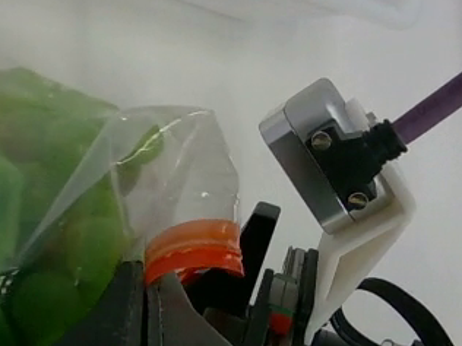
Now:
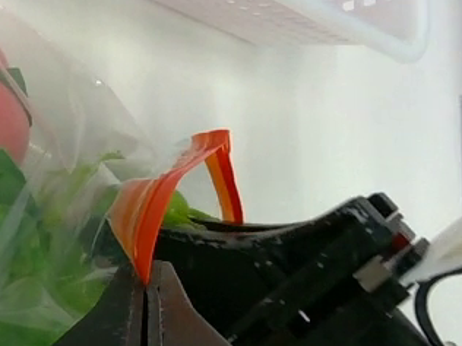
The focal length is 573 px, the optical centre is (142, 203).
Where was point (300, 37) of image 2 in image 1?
[291, 10]
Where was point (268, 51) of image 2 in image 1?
[261, 26]
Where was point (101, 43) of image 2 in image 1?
[94, 33]
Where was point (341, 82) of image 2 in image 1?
[336, 50]
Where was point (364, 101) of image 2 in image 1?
[361, 67]
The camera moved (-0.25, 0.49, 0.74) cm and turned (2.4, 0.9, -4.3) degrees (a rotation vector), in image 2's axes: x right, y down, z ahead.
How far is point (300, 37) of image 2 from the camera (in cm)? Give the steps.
Same point in image 1: (291, 10)
Lens distortion: small
With the camera's turn undone = (291, 10) rotated by (-2.4, -0.9, 4.3) degrees = (293, 48)
Disparity in y = 48 - 37 = 11 px
Pixels from centre = 48 - 203 = -155 px
Depth = (focal length * move down - pixels from centre * move ahead) / disparity = (573 * 0.49 - (-155) * 0.74) / 11 = (280.77 - (-114.7)) / 11 = 395.47 / 11 = 36.0 cm
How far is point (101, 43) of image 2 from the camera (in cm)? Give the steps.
Same point in image 1: (94, 33)
Lens distortion: small
With the camera's turn undone = (94, 33) rotated by (-2.4, -0.9, 4.3) degrees = (97, 55)
Disparity in y = 55 - 43 = 12 px
Pixels from centre = 55 - 203 = -148 px
Depth = (focal length * move down - pixels from centre * move ahead) / disparity = (573 * 0.49 - (-148) * 0.74) / 12 = (280.77 - (-109.52)) / 12 = 390.29 / 12 = 32.5 cm
